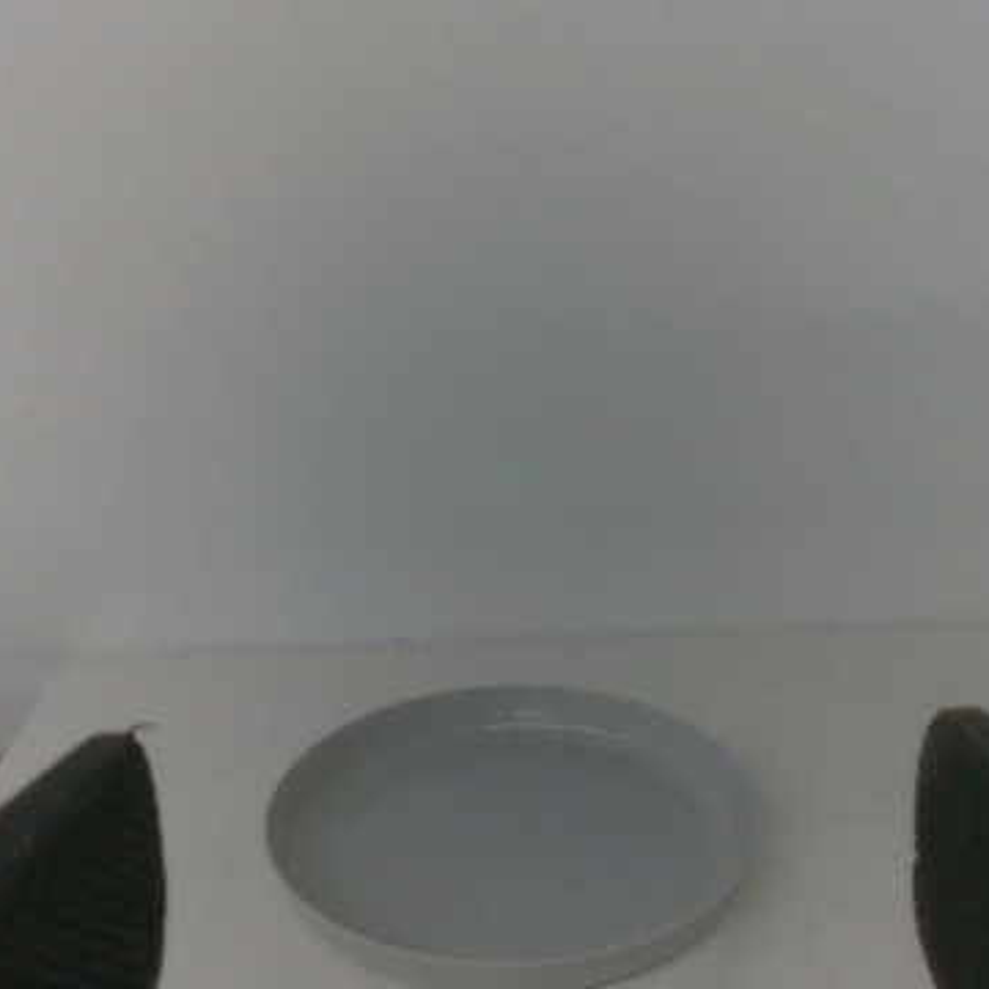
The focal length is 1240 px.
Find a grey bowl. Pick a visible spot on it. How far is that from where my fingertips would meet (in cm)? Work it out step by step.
Where the fingertips would meet: at (550, 799), depth ~ 11.9 cm
Grey bowl: at (512, 828), depth ~ 48.1 cm
Ahead = object depth - fingertip depth = 48.1 - 11.9 = 36.2 cm
Right of the fingertips ~ -0.3 cm
Down from the fingertips ~ 9.8 cm
Total distance = sqrt(ahead**2 + right**2 + down**2) = sqrt(36.2**2 + (-0.3)**2 + 9.8**2) = 37.5 cm
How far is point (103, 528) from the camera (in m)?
0.627
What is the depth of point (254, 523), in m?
0.629
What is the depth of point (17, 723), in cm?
66.0
